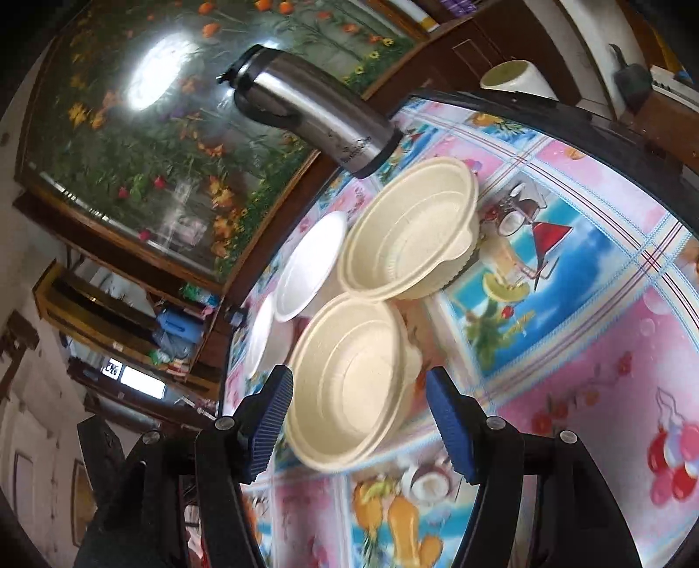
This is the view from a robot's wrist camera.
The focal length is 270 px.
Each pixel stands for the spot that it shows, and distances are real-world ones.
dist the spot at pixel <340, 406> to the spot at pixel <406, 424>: 8.5 cm
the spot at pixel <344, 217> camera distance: 29.1 cm
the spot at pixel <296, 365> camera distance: 25.5 cm
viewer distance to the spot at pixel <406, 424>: 18.2 cm
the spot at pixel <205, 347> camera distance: 162.0 cm
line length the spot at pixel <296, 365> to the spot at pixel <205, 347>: 170.1 cm
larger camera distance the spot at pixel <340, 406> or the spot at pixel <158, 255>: The spot at pixel <158, 255>
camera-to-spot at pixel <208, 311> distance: 156.6 cm
